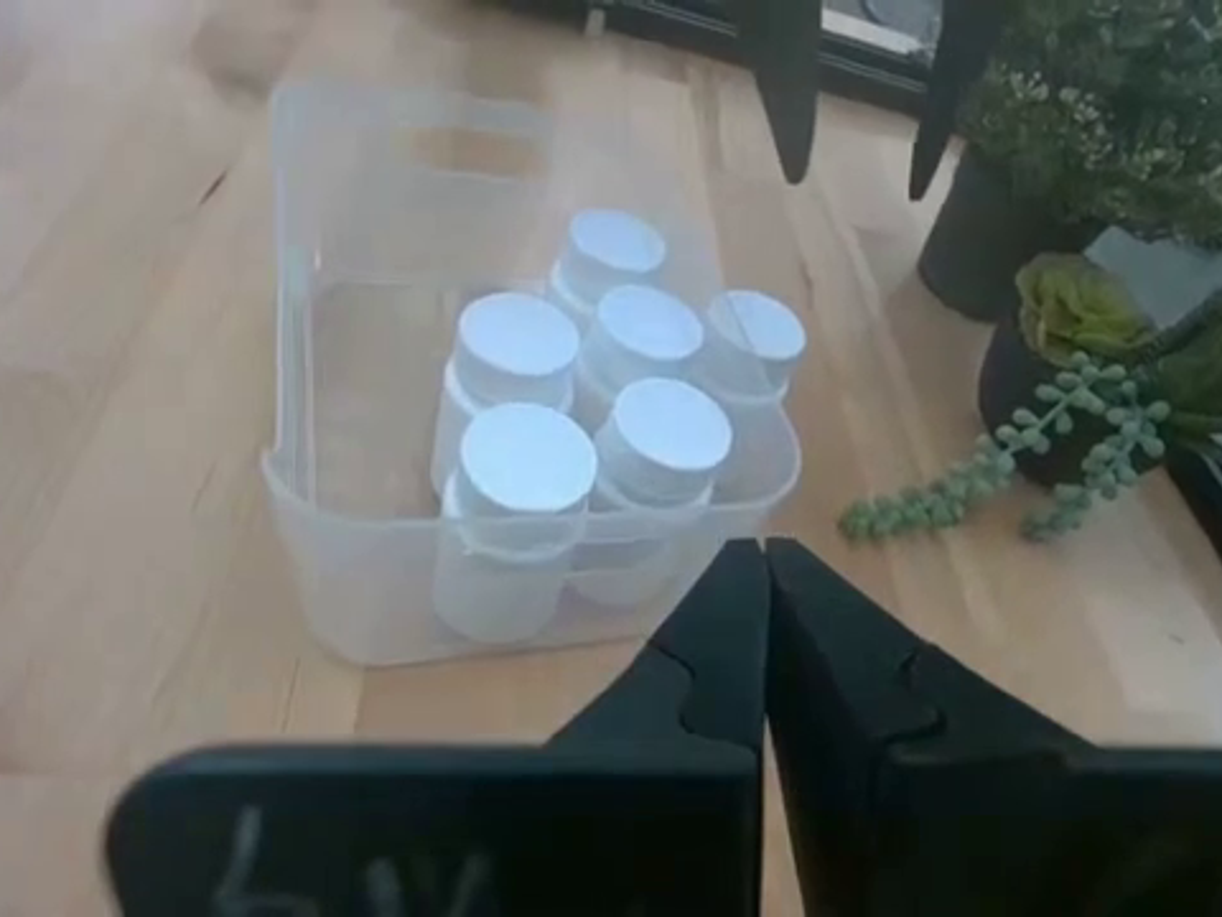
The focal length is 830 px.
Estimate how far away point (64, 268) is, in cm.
30.1
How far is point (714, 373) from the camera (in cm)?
26.3
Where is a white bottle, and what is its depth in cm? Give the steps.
Pixel: (512, 357)
Edges: (444, 389), (569, 407)
Size in the image = √((569 − 444)² + (407 − 389)²) = 126 px
Real size ≈ 3.7 cm
Depth = focal length × real size ÷ size in the image = 830 × 3.7 ÷ 126 = 24.4 cm
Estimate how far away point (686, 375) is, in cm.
26.3
